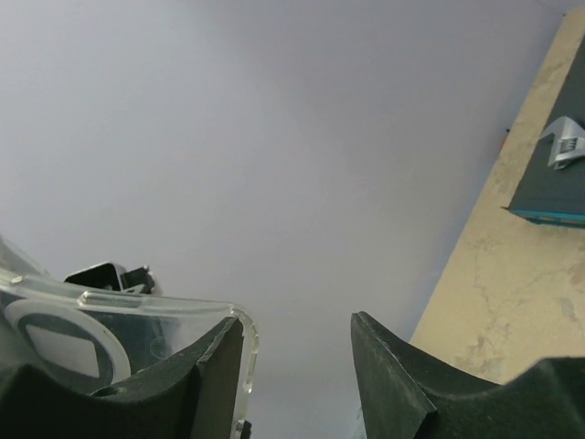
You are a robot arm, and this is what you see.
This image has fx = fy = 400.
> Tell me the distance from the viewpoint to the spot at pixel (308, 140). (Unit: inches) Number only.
27.2
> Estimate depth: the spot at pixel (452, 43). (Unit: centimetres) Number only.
67.3
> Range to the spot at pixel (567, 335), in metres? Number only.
0.404
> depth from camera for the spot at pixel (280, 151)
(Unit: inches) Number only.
27.2
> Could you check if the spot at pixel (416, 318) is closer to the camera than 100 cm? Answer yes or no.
yes
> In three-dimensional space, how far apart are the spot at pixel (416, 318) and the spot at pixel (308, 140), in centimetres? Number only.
38.8
